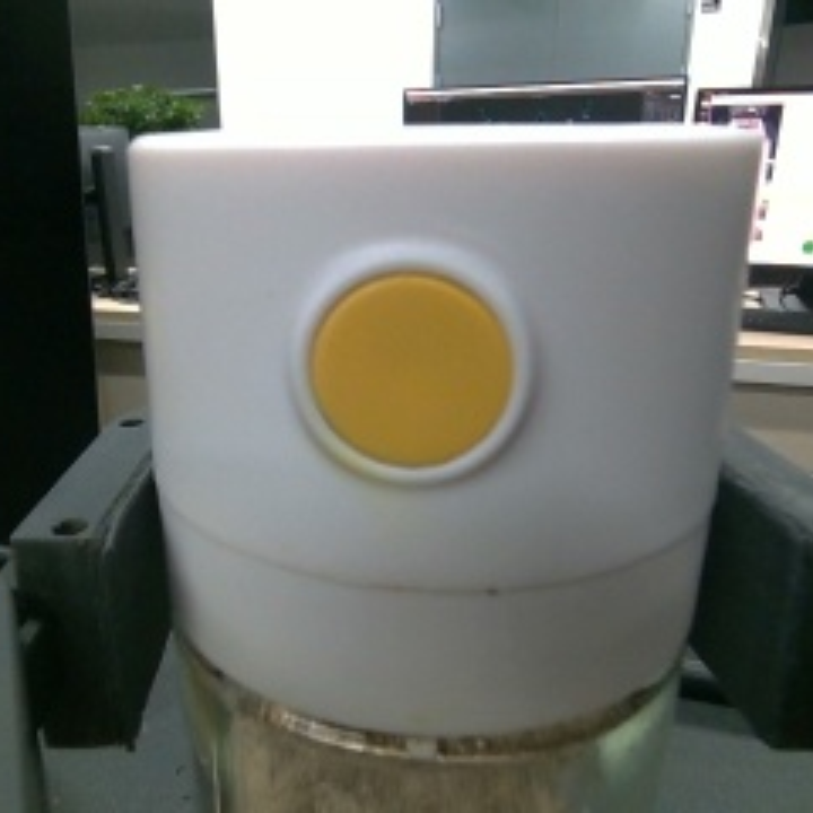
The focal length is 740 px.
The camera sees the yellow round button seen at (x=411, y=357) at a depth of 5.9 centimetres.
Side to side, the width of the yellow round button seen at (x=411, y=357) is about 1.6 centimetres.
